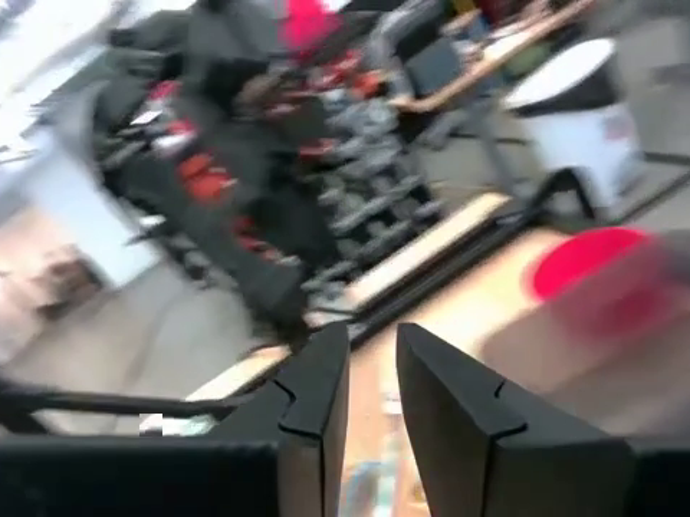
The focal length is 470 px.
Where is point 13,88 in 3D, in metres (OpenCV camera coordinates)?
(-3.044, -1.565, 4.098)

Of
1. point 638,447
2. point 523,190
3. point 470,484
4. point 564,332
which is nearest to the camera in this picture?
point 638,447

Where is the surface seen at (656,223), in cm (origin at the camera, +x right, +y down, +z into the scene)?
(120.0, -13.6, 183.2)

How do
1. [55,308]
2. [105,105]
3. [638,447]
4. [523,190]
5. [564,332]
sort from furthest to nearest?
1. [55,308]
2. [523,190]
3. [105,105]
4. [564,332]
5. [638,447]

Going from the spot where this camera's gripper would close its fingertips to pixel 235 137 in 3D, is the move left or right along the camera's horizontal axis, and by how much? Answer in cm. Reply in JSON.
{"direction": "left", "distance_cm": 10.6}

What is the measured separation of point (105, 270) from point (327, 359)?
5.250 metres

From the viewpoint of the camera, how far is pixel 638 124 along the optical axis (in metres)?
2.553

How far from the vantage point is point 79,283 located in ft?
15.187

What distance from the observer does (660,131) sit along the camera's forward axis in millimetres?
2364

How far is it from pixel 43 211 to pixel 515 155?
4.312 meters

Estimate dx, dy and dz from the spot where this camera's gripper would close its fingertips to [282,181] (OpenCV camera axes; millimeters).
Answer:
(-67, -93, 335)

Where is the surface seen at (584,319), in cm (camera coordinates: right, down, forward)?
(20.3, 5.2, 40.2)

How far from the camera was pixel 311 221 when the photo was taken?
1.528ft

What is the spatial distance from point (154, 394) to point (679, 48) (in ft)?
12.964

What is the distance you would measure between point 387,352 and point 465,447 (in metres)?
0.547

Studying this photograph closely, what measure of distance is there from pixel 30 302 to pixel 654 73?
550.6cm

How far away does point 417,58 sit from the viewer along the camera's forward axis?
6.920 feet

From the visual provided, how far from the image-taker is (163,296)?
4.817 m

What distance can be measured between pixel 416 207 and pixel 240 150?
6.412 ft

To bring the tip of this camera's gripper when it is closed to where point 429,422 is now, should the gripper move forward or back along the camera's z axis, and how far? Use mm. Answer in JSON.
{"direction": "back", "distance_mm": 26}

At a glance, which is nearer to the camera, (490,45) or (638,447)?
(638,447)

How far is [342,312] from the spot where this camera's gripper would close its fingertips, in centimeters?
58.8

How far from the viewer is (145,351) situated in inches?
153.17

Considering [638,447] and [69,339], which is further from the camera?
[69,339]

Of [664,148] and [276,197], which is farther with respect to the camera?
[664,148]

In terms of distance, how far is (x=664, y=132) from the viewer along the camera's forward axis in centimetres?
232.6

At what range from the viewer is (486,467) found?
61 millimetres
